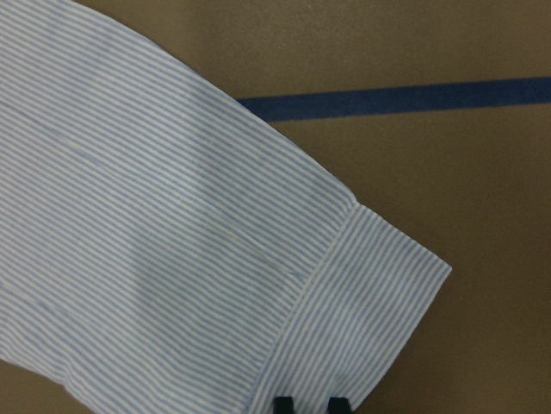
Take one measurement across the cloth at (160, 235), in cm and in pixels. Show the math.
True size ≈ 13.2 cm
Edge pixels: (63, 383), (245, 109)
Apparent size = sqrt((245 - 63)^2 + (383 - 109)^2) = 329 px
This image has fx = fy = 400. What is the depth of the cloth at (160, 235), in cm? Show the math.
Distance = focal length * true size / apparent size = 400 * 13.2 / 329 = 16.0 cm
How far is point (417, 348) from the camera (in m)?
0.154
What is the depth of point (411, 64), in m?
0.153
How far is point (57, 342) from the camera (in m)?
0.162
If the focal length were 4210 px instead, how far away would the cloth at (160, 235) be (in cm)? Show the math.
Distance = focal length * true size / apparent size = 4210 * 13.2 / 329 = 168.9 cm
